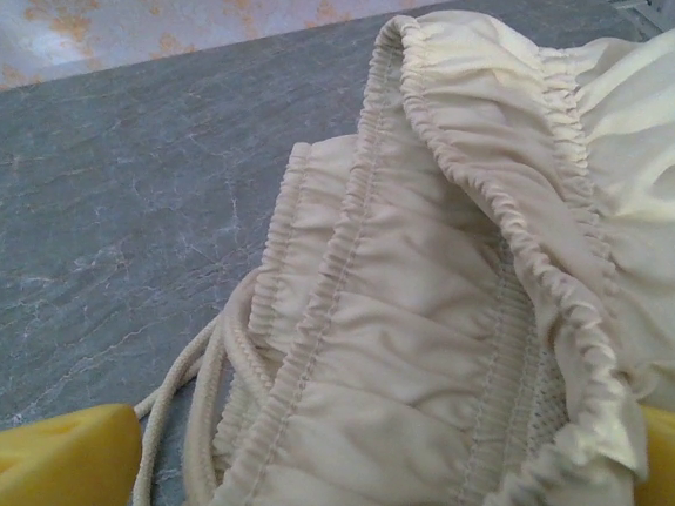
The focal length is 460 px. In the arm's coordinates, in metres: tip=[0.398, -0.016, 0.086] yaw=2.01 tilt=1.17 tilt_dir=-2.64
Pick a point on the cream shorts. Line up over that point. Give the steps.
Cream shorts: at (457, 329)
Spot straight below the gripper: (370, 427)
Offset right in the image ≈ 0.020 m
Offset up in the image ≈ 0.018 m
Image right, in the arm's axes = (cos(yaw), sin(yaw)) = (cos(2.01), sin(2.01)) = (-0.425, 0.905)
Image up, in the arm's axes = (-sin(yaw), cos(yaw)) = (-0.905, -0.425)
Move = offset right * image right + offset up * image up = 0.020 * (-0.425, 0.905) + 0.018 * (-0.905, -0.425) = (-0.025, 0.010) m
Target = tip + move = (0.398, -0.016) + (-0.025, 0.010) = (0.373, -0.006) m
Length of the move = sqrt((-0.025)^2 + 0.010^2) = 0.027 m
Lined up before the move (within 0.02 m)? 0.027 >= 0.02, so no
